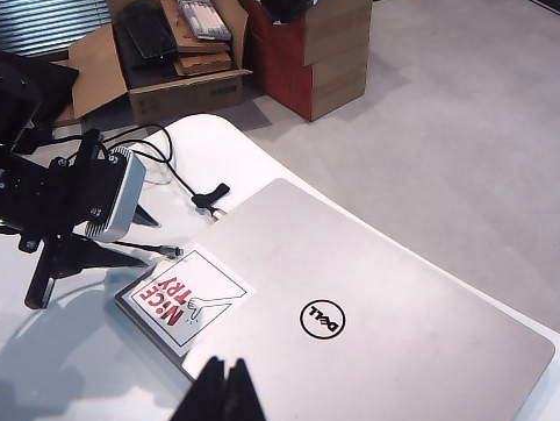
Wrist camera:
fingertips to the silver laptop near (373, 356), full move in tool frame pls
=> right 8.3 cm; down 27.6 cm; forward 23.6 cm
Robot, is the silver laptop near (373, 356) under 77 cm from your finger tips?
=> yes
